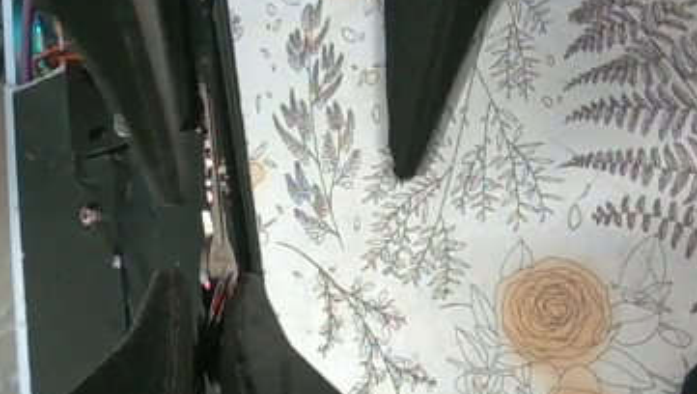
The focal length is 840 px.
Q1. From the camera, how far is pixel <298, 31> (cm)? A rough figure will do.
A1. It's 38 centimetres away.

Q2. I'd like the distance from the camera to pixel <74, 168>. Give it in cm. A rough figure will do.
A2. Looks like 41 centimetres.

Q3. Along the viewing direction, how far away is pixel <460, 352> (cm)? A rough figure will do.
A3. Pixel <460, 352> sits about 33 centimetres away.

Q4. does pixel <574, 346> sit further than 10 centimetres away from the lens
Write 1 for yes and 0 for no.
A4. 1

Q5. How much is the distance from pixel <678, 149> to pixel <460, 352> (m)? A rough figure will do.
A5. 0.11 metres

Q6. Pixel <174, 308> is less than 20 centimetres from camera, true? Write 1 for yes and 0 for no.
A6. 1

